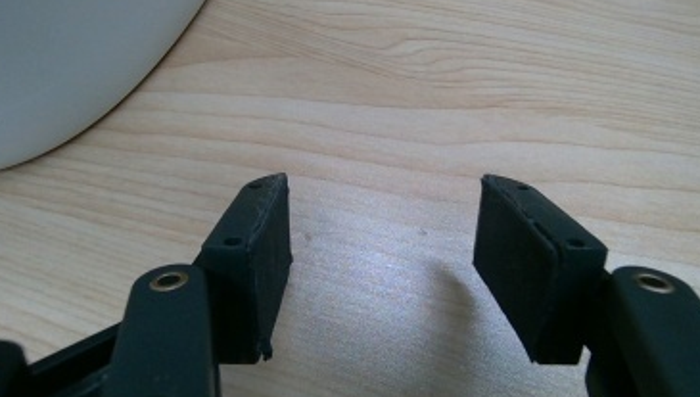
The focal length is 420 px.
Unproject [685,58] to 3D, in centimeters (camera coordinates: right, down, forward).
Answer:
(14.5, -6.1, 17.8)

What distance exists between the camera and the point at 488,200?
0.309 ft

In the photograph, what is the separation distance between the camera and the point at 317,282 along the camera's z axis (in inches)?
4.53

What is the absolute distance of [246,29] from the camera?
16.8 centimetres

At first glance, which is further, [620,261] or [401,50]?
[401,50]

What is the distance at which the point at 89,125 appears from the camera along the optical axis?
0.441 ft

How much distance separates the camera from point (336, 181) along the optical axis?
133 mm

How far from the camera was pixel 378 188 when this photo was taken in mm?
133

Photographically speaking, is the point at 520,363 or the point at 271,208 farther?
the point at 520,363

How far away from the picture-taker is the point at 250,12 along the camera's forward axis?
0.174 metres

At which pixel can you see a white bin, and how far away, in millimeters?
(41, 48), 112 millimeters

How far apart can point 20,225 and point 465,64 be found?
0.526ft

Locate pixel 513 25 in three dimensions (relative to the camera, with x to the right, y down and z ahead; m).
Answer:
(0.072, -0.076, 0.182)

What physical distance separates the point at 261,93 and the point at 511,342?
11.4 cm

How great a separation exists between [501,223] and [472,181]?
0.165 ft

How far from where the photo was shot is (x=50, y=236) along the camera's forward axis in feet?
0.384

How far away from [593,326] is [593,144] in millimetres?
99
